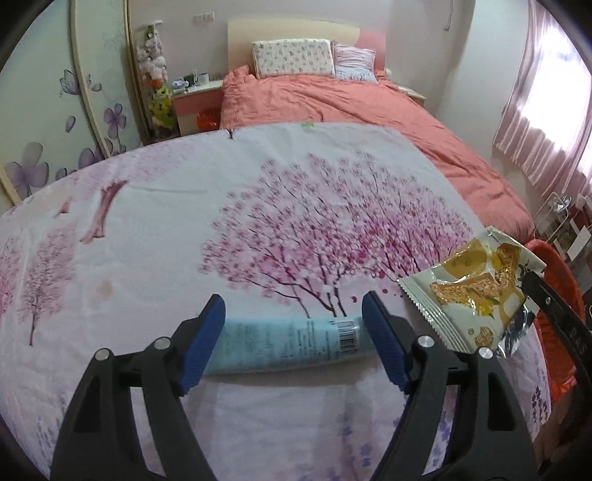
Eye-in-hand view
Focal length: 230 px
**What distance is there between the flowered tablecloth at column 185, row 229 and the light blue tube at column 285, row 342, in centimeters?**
12 centimeters.

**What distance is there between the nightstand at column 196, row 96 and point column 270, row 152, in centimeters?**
165 centimeters.

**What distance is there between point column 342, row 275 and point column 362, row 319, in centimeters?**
4 centimeters.

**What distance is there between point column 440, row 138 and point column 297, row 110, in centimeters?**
79 centimeters.

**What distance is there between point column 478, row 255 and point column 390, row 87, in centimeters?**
204 centimeters.

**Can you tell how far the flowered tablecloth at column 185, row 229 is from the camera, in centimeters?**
17 centimeters.

